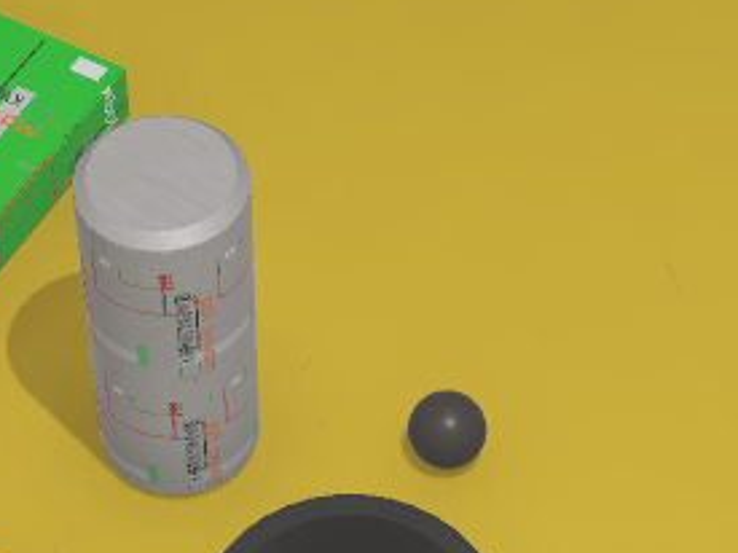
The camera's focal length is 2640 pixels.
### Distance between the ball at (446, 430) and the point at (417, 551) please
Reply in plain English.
Straight line: 0.057 m.

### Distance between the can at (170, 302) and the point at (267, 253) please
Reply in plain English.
Straight line: 0.150 m.

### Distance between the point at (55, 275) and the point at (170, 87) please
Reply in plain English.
Straight line: 0.097 m.

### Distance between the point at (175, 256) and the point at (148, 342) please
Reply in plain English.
Straight line: 0.042 m.

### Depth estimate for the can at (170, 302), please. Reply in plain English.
The depth is 0.783 m.

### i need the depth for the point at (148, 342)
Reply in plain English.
0.799 m, roughly.

